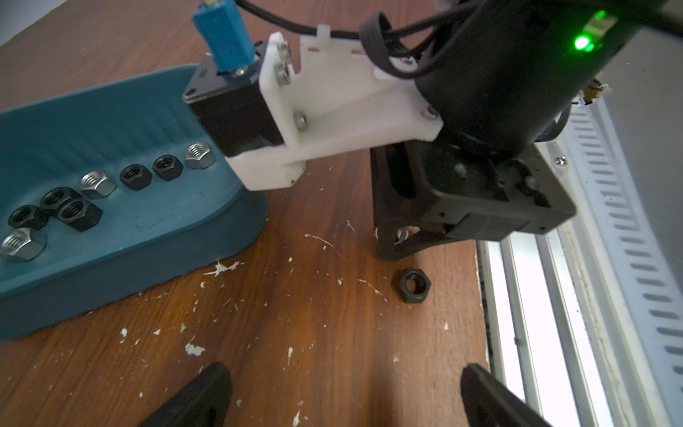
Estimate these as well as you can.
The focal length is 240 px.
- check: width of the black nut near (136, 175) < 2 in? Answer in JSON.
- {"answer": true}
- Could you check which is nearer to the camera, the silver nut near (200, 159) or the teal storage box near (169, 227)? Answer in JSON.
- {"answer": "teal storage box"}
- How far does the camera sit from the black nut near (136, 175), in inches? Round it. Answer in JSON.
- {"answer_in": 9}
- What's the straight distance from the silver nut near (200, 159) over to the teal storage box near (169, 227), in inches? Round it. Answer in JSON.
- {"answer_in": 5}
